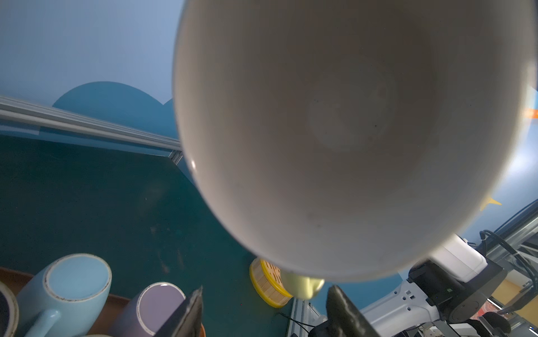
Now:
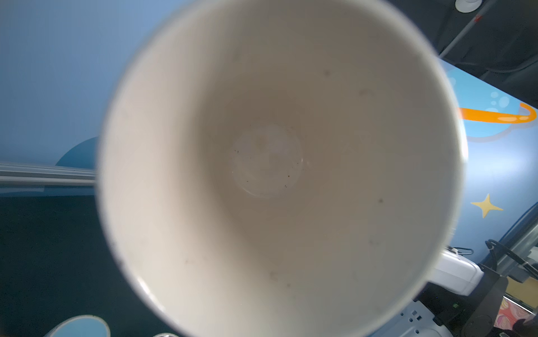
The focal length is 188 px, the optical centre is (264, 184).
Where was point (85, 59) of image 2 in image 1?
out of view
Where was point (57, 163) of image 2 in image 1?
[54, 105]
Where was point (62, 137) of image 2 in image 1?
[59, 76]
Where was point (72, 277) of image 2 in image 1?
[71, 222]
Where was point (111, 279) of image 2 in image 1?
[110, 229]
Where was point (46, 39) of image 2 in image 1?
out of view
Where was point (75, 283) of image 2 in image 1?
[74, 228]
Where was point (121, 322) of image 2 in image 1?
[120, 270]
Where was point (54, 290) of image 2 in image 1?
[53, 232]
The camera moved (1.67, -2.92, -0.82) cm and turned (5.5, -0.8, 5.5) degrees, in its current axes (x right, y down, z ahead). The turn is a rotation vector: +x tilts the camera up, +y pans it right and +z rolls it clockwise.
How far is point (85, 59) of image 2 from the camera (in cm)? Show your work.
Same point in image 1: out of view, so can't triangulate
Estimated depth ≈ 36.6 cm
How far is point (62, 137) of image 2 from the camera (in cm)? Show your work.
Same point in image 1: (59, 76)
Lens distortion: small, but non-square pixels can throw off triangulation
Estimated depth ≈ 41.0 cm
